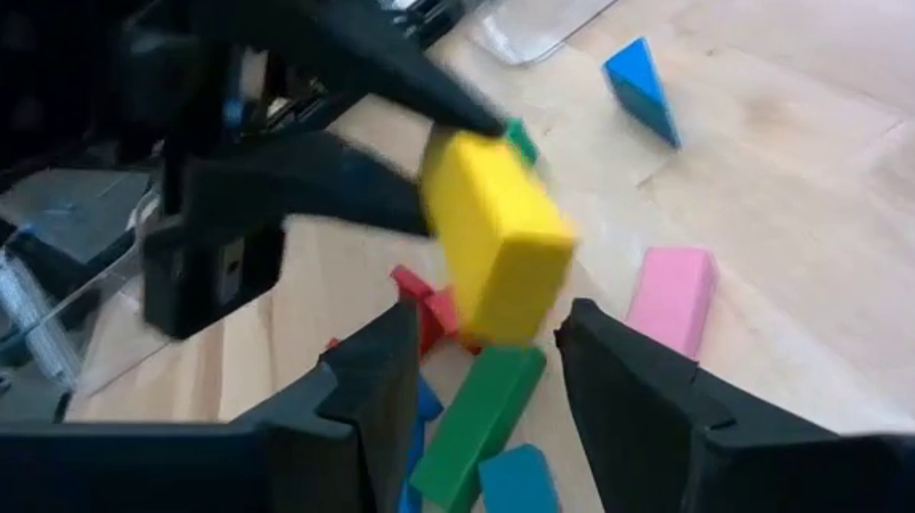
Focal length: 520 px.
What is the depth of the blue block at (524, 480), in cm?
19.3
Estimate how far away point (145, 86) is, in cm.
13.2
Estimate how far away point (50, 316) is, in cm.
48.5
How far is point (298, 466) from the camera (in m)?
0.04
